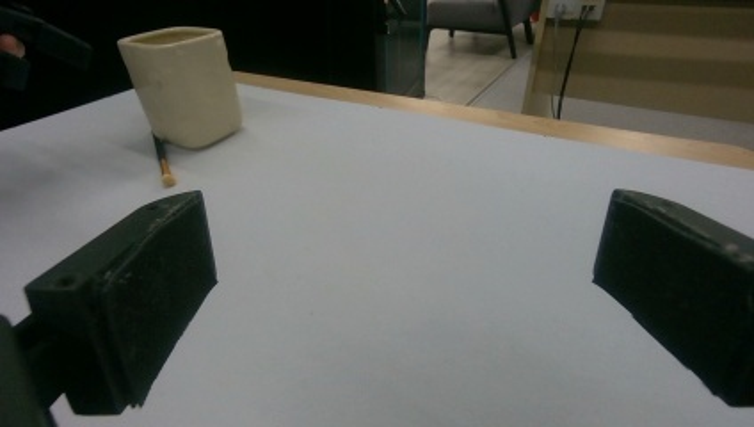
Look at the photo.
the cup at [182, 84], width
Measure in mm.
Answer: 99
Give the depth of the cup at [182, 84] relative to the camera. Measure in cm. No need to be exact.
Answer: 37
